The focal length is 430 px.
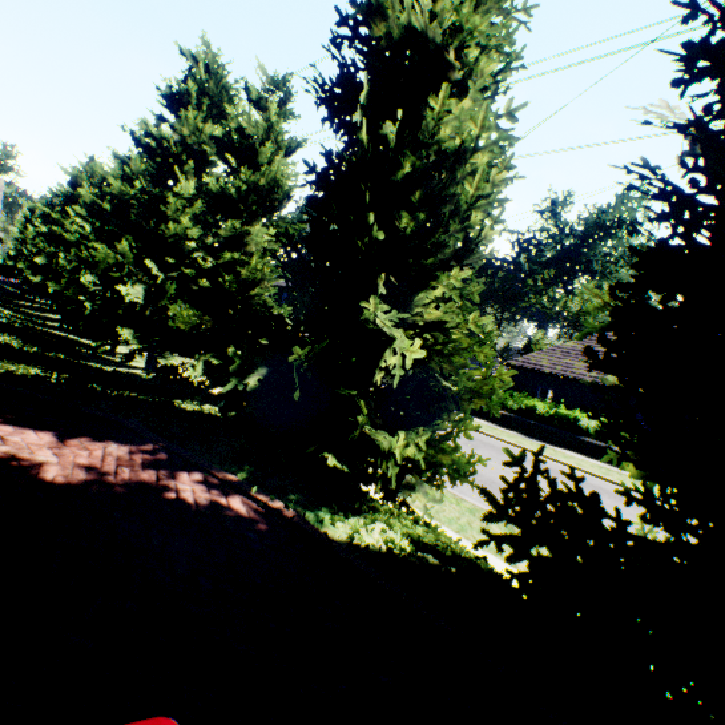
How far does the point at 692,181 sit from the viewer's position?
13.5 ft

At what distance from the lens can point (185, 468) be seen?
5780mm

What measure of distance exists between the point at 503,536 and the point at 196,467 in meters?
4.05

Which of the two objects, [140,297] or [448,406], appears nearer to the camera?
[448,406]

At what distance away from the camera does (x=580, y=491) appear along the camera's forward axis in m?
4.84

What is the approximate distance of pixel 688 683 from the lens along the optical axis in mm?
3118

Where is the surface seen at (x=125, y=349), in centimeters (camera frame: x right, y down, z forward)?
(-1303, -75, 2298)

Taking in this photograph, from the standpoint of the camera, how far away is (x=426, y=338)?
6.40 m

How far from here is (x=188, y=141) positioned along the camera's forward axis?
14075 mm

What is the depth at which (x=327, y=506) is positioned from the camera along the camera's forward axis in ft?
19.6

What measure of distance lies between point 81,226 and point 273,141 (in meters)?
23.0

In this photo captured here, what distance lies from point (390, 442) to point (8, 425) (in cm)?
518

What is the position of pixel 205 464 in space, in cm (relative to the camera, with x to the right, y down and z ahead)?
(-219, 142, 595)

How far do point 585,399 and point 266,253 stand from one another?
19899mm

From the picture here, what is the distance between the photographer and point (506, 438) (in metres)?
20.6

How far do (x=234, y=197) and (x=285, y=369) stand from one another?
603 centimetres

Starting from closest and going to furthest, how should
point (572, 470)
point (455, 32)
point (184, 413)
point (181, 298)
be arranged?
point (572, 470), point (455, 32), point (184, 413), point (181, 298)

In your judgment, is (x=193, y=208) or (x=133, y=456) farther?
(x=193, y=208)

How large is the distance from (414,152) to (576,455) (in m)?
18.1

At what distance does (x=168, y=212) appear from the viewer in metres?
13.9

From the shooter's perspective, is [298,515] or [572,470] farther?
[298,515]

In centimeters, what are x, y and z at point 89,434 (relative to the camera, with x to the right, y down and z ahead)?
(-387, 101, 597)

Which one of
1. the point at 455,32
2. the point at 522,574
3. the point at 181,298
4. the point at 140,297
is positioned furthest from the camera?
the point at 181,298
